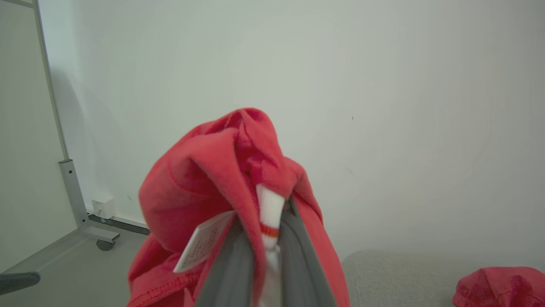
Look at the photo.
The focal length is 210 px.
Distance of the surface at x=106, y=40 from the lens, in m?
0.707 m.
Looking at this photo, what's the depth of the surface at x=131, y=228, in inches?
38.1 in.
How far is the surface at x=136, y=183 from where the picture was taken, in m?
0.883 m.
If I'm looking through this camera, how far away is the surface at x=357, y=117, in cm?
57.8 cm.
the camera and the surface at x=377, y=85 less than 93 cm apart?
Yes.
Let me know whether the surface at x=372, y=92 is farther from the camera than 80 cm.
No.
